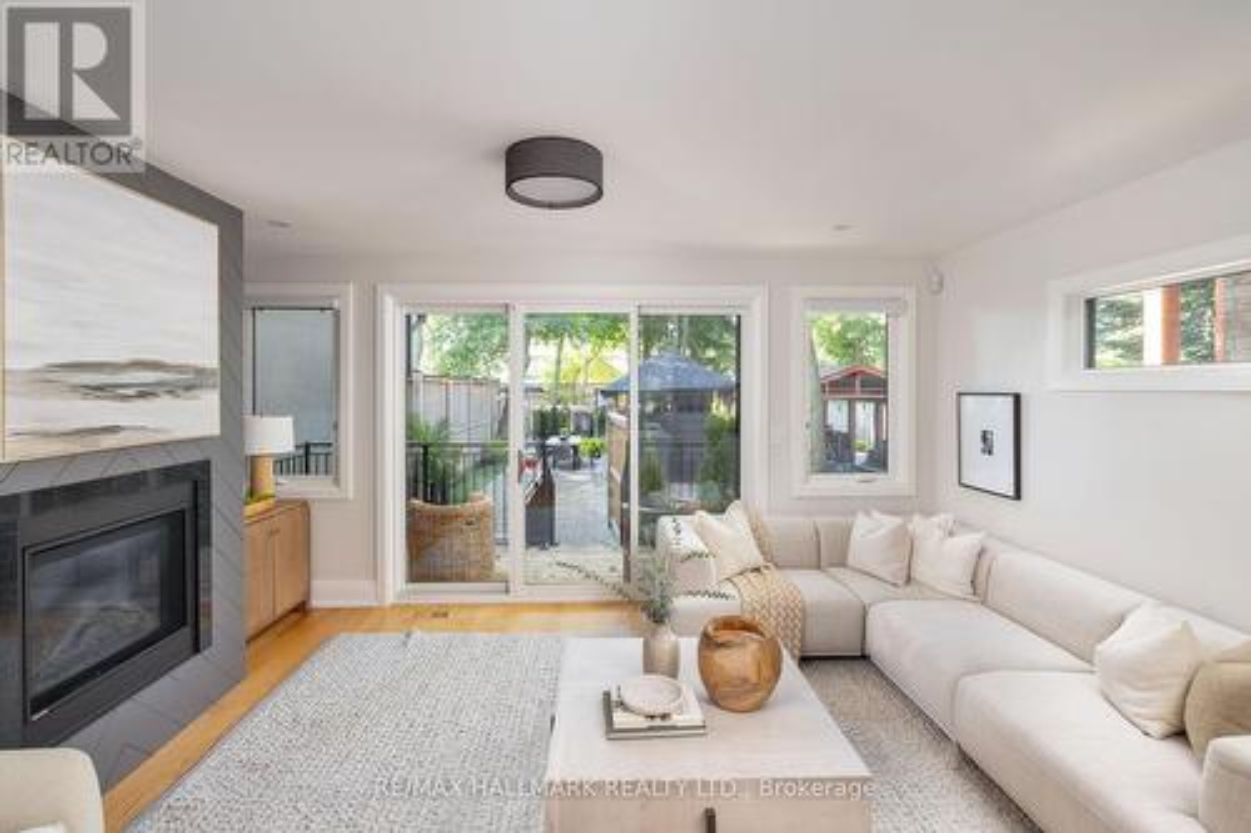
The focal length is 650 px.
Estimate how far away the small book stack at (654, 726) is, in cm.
201.0
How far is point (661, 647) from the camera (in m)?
2.344
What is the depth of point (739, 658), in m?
2.131
